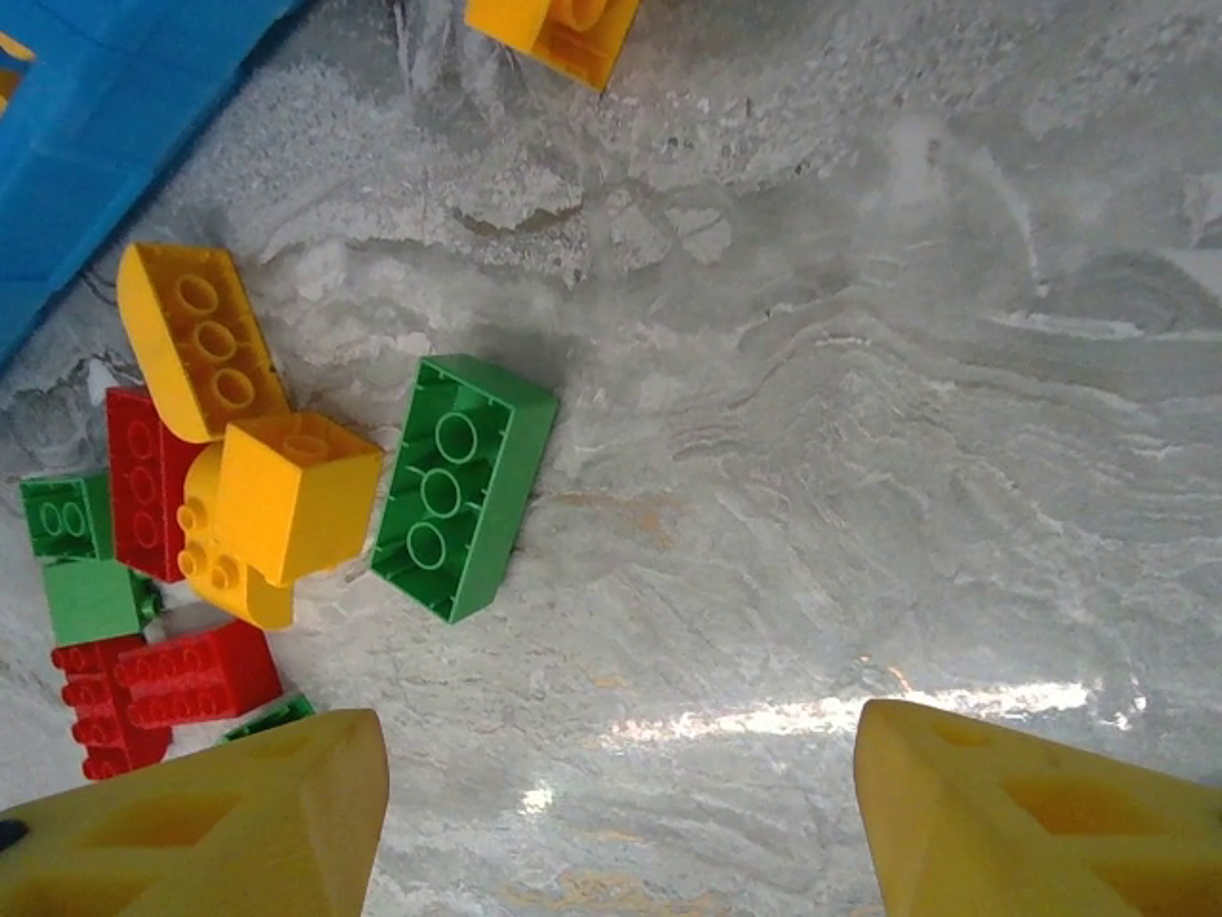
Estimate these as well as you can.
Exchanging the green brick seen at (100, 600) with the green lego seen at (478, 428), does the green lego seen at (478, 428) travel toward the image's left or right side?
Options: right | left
left
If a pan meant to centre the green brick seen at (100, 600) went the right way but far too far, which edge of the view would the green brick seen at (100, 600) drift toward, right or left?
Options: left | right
right
